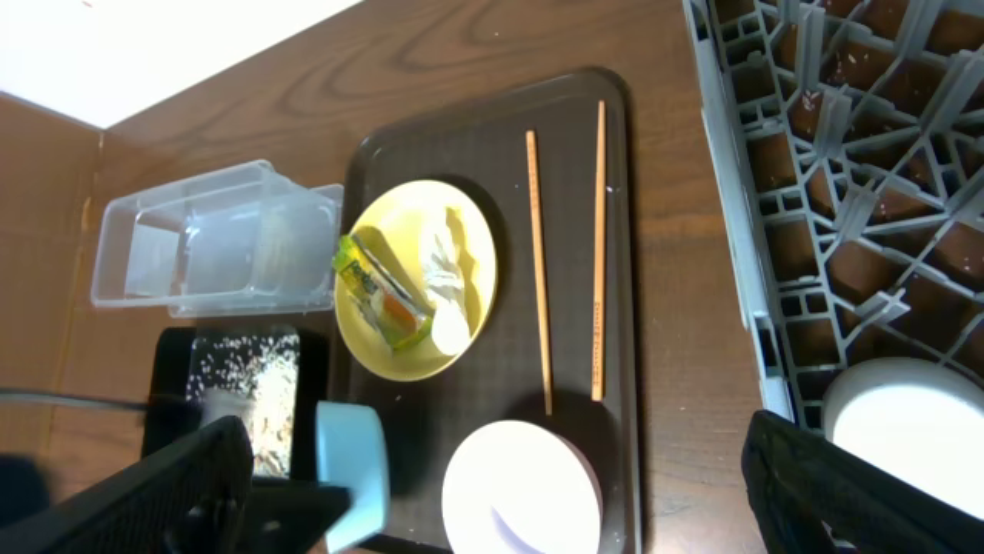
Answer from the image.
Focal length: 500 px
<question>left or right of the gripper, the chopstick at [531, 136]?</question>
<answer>Right.</answer>
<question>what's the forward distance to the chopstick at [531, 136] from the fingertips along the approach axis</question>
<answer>0.375 m.</answer>
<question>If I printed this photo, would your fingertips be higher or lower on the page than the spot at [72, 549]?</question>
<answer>Higher.</answer>
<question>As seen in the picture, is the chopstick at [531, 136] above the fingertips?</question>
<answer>Yes.</answer>
